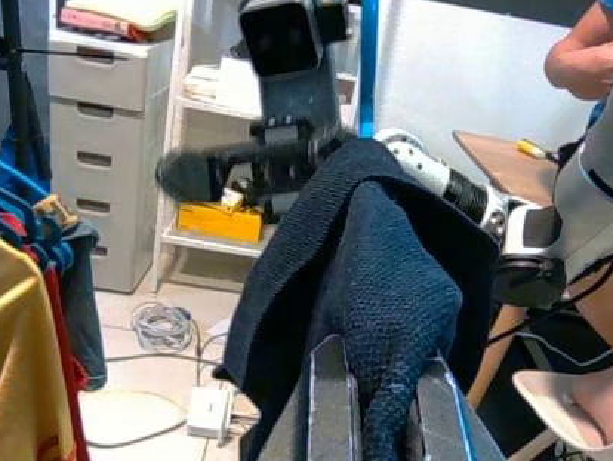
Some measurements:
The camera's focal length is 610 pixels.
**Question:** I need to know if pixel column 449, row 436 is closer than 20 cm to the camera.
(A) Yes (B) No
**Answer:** A

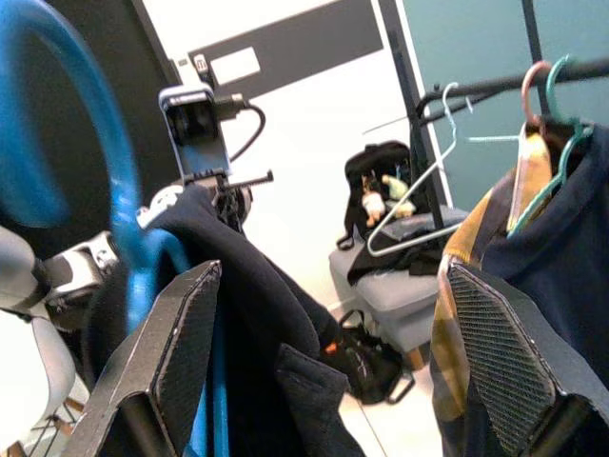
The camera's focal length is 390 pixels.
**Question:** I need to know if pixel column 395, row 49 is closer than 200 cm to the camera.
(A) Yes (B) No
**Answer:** A

